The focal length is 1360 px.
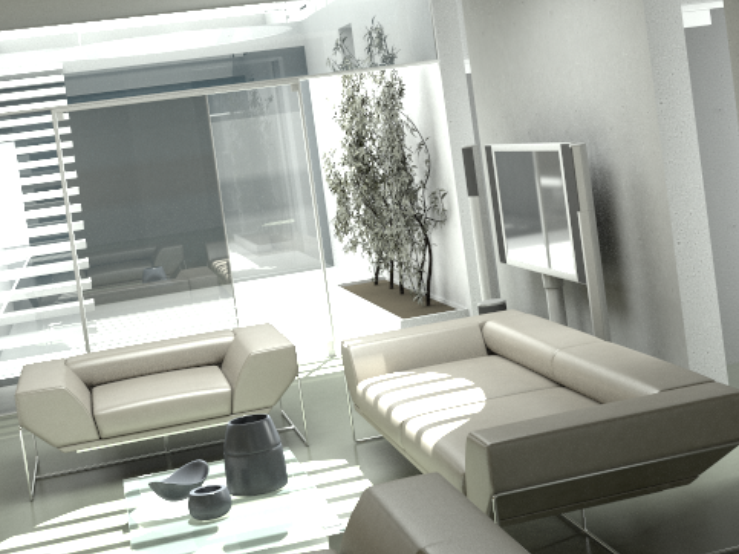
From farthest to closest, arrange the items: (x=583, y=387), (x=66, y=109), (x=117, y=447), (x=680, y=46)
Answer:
(x=66, y=109) → (x=117, y=447) → (x=680, y=46) → (x=583, y=387)

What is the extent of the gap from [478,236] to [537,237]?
45.9 inches

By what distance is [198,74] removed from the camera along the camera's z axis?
32.9 ft

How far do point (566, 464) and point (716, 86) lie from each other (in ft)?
9.16

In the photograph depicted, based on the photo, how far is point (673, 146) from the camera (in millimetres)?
6593

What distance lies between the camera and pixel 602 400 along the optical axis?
566 centimetres

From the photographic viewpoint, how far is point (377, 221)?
11959 millimetres

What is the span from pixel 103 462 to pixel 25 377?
68 centimetres

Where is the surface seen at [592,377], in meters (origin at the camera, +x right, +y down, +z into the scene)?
(0.94, 0.42, 5.72)

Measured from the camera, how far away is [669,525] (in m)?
5.37

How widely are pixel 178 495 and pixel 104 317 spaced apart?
13.7 ft

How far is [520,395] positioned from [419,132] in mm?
5507

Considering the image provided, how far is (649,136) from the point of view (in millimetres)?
6702

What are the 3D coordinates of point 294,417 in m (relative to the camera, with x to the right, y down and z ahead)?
(-0.45, 0.84, 8.42)

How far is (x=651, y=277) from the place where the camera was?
6.99 m

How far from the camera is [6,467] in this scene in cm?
824

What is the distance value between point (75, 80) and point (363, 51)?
212cm

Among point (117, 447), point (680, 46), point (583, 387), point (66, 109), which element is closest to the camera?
point (583, 387)

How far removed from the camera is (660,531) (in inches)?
209

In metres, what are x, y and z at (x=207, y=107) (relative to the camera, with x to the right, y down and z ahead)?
(-1.19, -1.24, 10.02)

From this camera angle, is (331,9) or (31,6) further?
(331,9)

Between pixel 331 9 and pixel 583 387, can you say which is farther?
pixel 331 9
